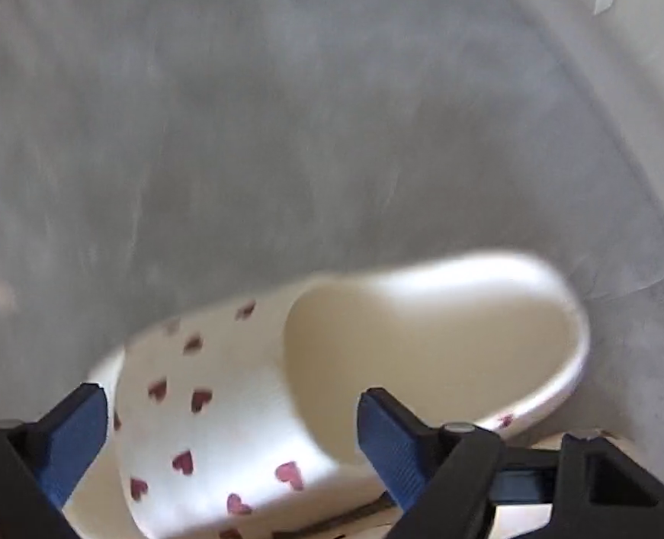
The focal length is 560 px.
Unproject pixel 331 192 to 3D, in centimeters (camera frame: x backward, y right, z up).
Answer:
(-31.8, 0.0, 4.3)

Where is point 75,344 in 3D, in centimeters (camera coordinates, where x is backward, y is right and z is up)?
(-29.5, -14.2, -4.3)

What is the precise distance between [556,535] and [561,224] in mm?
257

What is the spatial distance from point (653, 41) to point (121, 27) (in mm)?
387

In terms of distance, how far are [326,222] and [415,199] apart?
5.0 cm

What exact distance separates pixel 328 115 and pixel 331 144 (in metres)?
0.023

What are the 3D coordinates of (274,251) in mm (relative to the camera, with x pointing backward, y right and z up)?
(-306, -31, 10)

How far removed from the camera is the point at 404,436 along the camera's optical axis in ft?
0.336

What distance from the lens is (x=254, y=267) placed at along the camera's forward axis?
303 millimetres

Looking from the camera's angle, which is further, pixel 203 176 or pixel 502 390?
pixel 203 176

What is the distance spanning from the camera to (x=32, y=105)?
15.25 inches

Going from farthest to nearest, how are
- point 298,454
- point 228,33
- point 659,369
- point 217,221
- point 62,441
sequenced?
point 228,33 → point 217,221 → point 659,369 → point 298,454 → point 62,441

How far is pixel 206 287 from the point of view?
0.987 feet

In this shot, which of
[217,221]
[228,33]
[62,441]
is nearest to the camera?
[62,441]

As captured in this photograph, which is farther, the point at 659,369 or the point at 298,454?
the point at 659,369

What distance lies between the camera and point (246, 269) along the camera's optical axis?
303 mm

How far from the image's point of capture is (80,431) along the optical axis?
0.328 ft

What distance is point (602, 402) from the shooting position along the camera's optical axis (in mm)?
251

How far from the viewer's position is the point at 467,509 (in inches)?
2.70

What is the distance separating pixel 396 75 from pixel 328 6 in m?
0.090

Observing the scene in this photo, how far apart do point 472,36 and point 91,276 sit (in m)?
0.291

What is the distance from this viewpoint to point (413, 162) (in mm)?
321

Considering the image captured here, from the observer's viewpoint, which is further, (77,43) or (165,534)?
(77,43)
